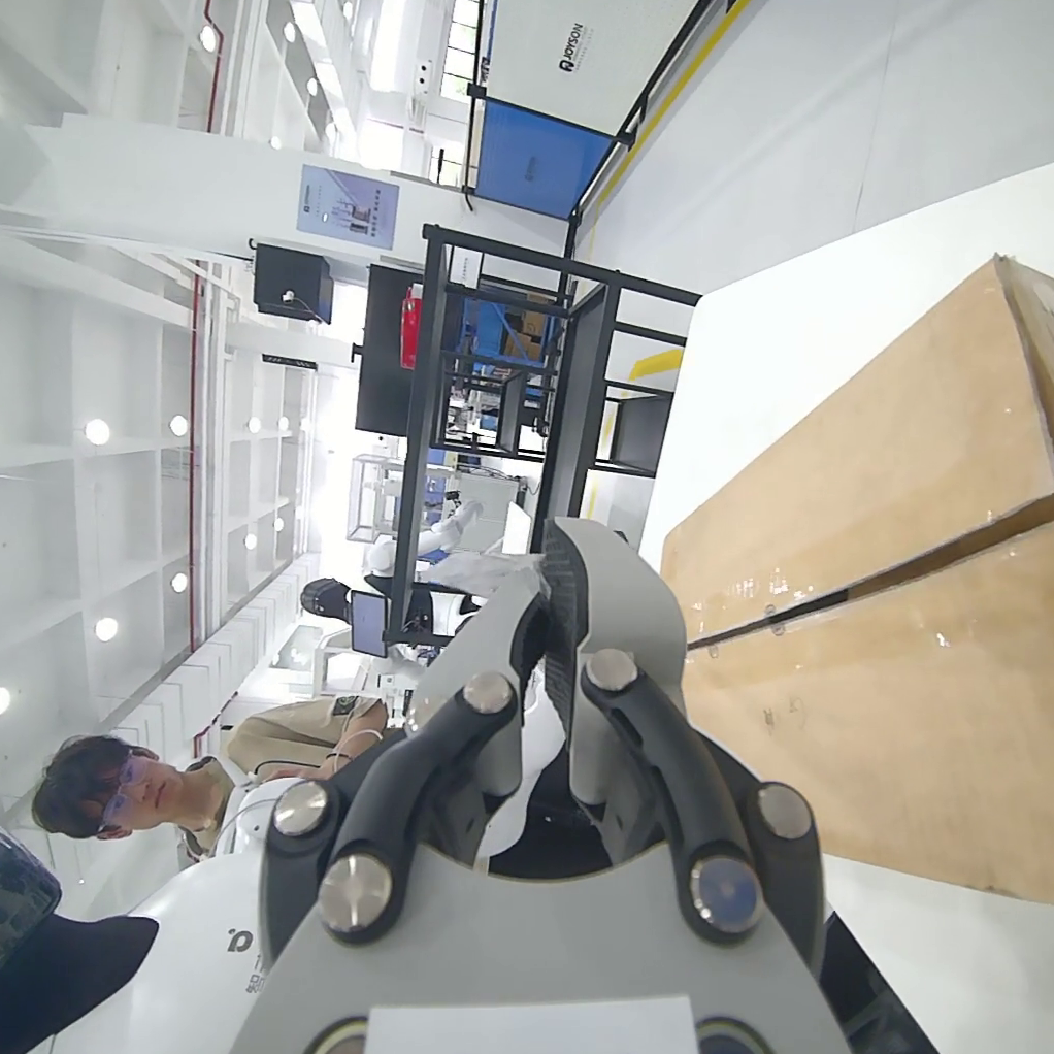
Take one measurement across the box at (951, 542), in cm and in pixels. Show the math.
Real size: about 23.3 cm
Endpoints: (951, 294), (951, 881)
Apparent size = 881 - 294 = 587 px
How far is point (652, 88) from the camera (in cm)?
272.1
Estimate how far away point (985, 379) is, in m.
0.180
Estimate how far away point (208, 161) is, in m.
3.071
